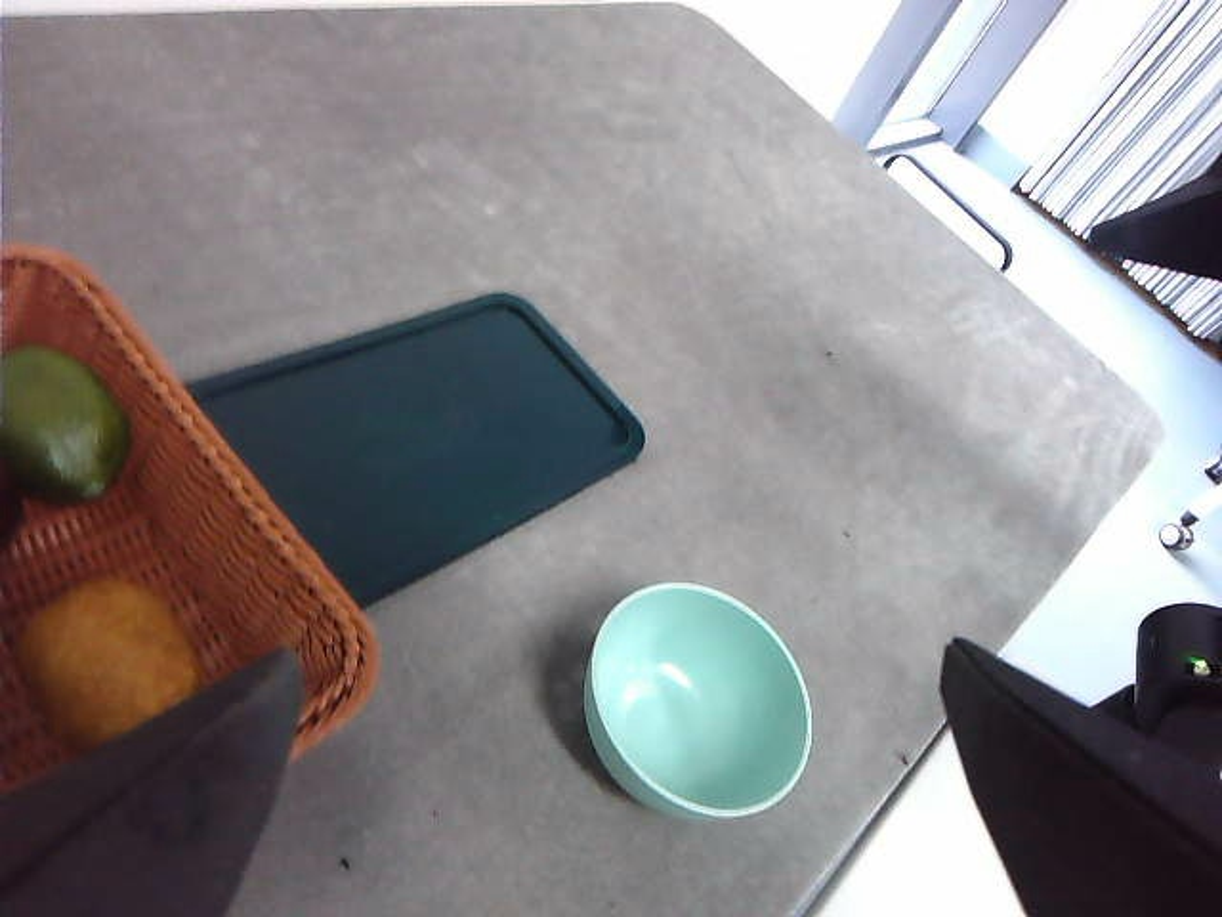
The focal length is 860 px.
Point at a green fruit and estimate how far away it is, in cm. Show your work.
Location: (58, 423)
Endpoints: (64, 354), (64, 503)
Apparent span = 503 - 354 = 149 px
Physical span ≈ 6.8 cm
Distance = focal length × physical span / apparent span = 860 × 6.8 / 149 = 39.2 cm
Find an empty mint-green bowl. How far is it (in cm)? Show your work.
Location: (695, 700)
Endpoints: (698, 585), (698, 818)
Apparent span = 818 - 585 = 233 px
Physical span ≈ 12.2 cm
Distance = focal length × physical span / apparent span = 860 × 12.2 / 233 = 45.0 cm
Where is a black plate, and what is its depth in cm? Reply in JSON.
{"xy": [411, 434], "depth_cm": 52.0}
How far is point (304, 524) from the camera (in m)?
0.456
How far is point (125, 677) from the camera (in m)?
0.333
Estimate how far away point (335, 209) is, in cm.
62.4
